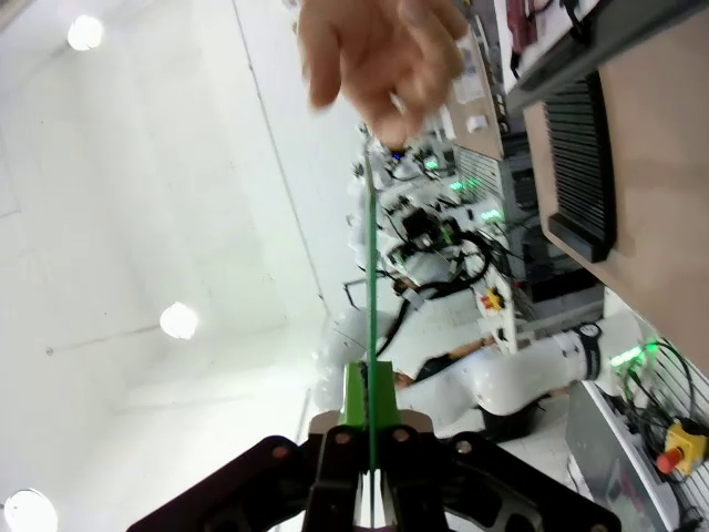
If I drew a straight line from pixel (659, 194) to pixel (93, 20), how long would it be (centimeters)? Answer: 600.1
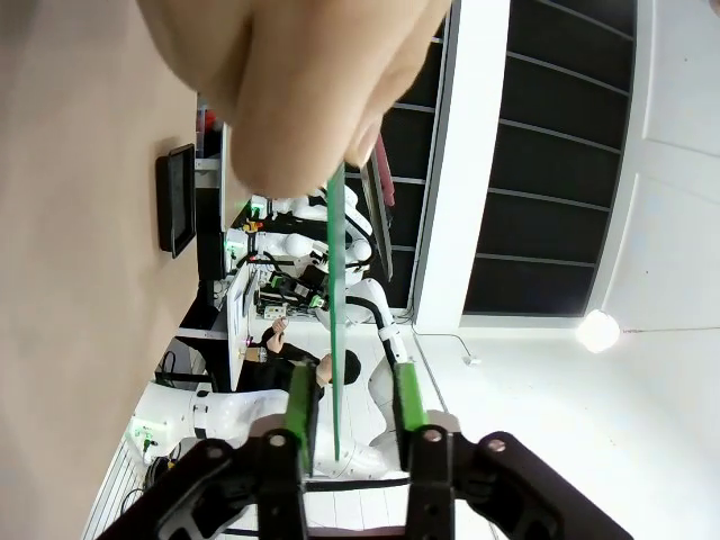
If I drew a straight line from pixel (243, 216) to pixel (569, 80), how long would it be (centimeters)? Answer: 450.1
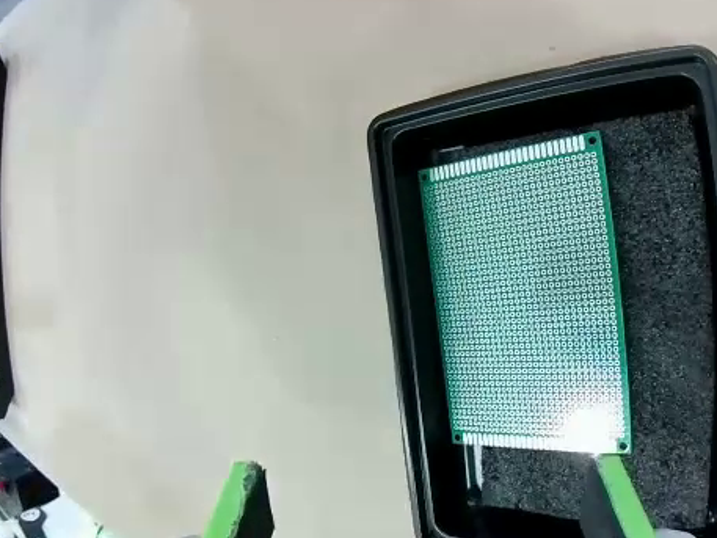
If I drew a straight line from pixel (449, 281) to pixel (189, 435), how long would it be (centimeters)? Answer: 24.9
